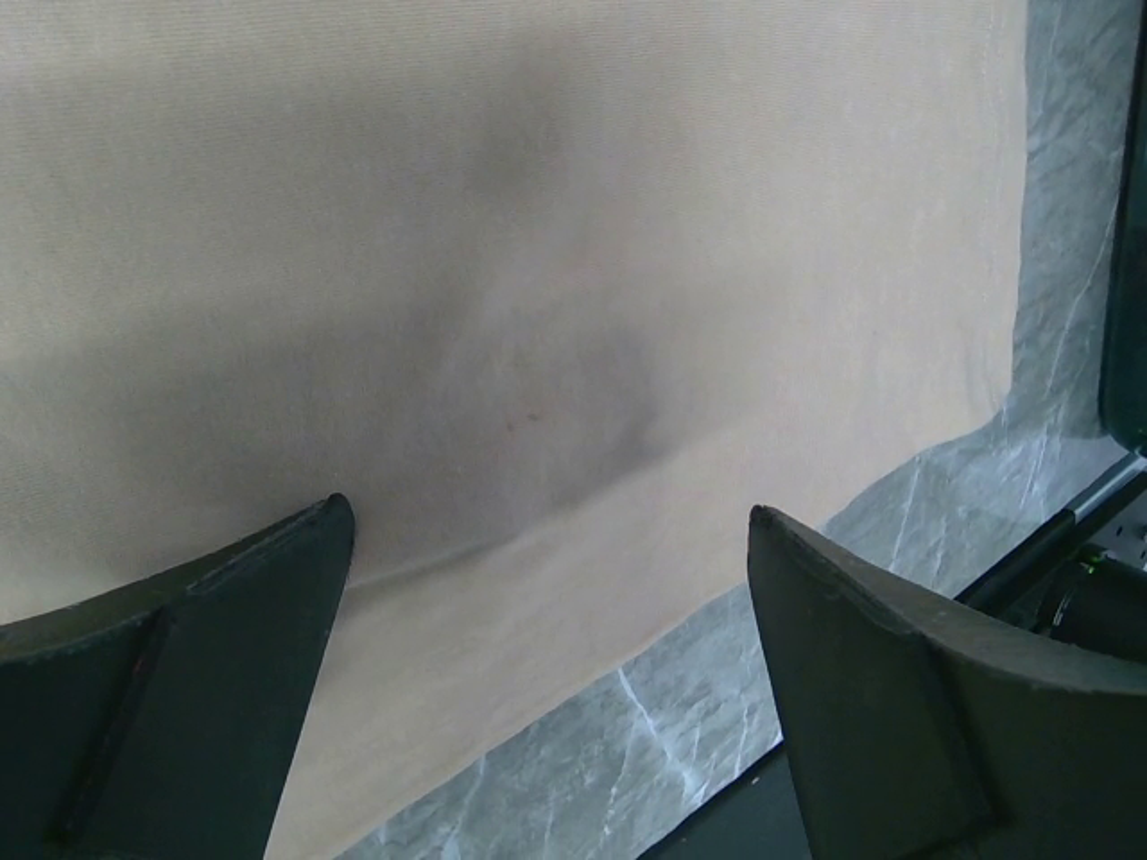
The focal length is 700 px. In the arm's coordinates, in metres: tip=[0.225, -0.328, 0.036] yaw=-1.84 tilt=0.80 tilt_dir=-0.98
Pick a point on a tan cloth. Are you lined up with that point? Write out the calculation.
Tan cloth: pixel (567, 282)
Where the gripper would land if lowered straight down: (487, 480)
Gap right in the image ≈ 0.021 m
Gap up in the image ≈ 0.046 m
Image right, in the arm's axes = (cos(yaw), sin(yaw)) = (cos(-1.84), sin(-1.84)) = (-0.266, -0.964)
Image up, in the arm's axes = (-sin(yaw), cos(yaw)) = (0.964, -0.266)
Move = gap right * image right + gap up * image up = 0.021 * (-0.266, -0.964) + 0.046 * (0.964, -0.266) = (0.039, -0.032) m
Goal = tip + move = (0.225, -0.328) + (0.039, -0.032) = (0.264, -0.360) m
Distance to move = sqrt(0.039^2 + (-0.032)^2) = 0.050 m
Lined up (within 0.02 m)? 0.050 >= 0.02, so no
